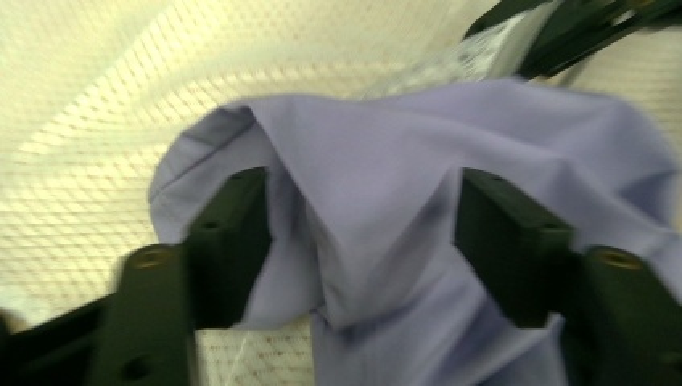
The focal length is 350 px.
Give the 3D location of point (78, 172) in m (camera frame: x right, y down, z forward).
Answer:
(-0.138, -0.011, 0.182)

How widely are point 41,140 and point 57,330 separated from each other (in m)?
0.176

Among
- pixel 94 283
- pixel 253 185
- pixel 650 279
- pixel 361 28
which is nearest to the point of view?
pixel 650 279

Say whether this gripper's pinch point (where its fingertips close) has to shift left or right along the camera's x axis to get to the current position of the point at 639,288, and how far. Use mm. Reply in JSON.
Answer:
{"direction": "right", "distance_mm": 41}

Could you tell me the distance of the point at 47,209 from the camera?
177 millimetres

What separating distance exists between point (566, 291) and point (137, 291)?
0.080 meters

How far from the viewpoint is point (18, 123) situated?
0.188 m

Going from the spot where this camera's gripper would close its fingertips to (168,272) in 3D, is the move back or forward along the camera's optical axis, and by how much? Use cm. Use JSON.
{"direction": "back", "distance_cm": 5.2}

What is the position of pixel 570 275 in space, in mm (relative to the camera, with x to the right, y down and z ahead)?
(45, 16, 68)

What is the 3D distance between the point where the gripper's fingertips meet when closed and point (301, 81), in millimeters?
118

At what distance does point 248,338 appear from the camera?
15.7 cm

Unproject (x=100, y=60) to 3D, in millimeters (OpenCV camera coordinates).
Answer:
(-138, -76, 198)

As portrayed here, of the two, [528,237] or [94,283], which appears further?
[94,283]

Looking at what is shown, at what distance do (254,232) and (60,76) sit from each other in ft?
0.630

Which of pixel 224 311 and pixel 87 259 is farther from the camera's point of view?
pixel 87 259

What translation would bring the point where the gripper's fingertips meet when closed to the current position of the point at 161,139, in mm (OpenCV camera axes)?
(-107, -37, 75)

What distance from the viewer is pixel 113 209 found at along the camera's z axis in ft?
0.582

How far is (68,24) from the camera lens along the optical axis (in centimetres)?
20.2

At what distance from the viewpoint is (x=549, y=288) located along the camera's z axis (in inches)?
2.73

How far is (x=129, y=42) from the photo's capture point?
0.659 ft

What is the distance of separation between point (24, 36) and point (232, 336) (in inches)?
8.20

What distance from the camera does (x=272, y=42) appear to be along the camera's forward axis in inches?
8.09

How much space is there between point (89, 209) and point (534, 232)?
19.9 cm

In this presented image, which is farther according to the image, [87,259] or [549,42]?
[87,259]

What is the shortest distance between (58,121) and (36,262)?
2.99 inches

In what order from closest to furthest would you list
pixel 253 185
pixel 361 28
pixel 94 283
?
pixel 253 185 → pixel 94 283 → pixel 361 28

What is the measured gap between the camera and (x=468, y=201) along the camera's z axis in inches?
3.47
